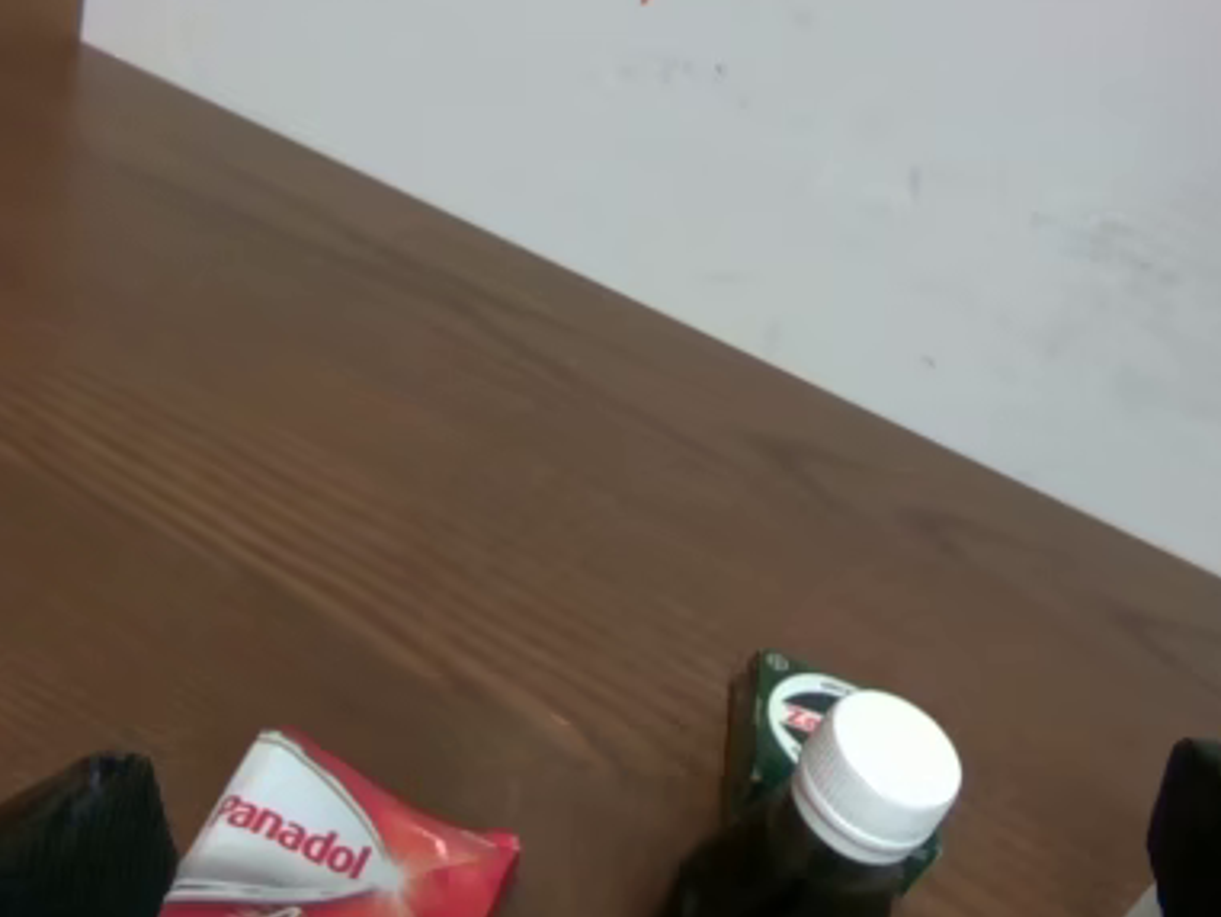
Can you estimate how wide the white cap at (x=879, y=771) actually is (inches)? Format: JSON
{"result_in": 1.1}
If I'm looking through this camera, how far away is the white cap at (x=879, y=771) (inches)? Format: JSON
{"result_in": 8.0}
